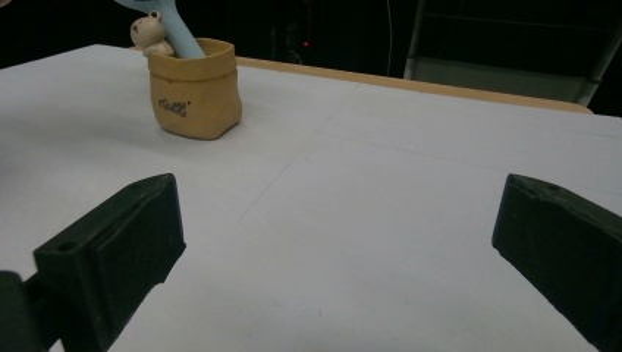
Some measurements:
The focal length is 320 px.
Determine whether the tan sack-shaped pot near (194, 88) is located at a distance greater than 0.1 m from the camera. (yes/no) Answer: Yes.
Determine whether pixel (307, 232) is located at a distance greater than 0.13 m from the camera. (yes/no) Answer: Yes.
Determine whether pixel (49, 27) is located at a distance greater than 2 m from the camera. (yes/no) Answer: No.
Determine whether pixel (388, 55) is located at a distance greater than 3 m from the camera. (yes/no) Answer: No.
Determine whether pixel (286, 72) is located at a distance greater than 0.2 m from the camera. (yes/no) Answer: Yes.
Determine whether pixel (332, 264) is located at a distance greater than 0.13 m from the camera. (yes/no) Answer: Yes.
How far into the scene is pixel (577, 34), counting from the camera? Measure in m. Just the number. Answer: 1.259
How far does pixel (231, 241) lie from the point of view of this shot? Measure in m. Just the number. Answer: 0.198
